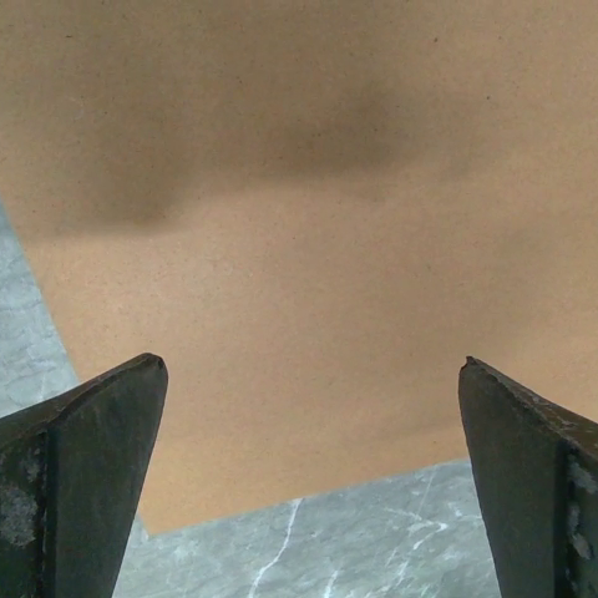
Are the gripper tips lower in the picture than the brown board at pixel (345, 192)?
yes
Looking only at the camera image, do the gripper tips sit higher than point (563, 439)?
yes
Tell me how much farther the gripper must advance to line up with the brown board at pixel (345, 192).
roughly 74 mm
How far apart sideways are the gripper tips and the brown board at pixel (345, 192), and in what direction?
11 mm to the right
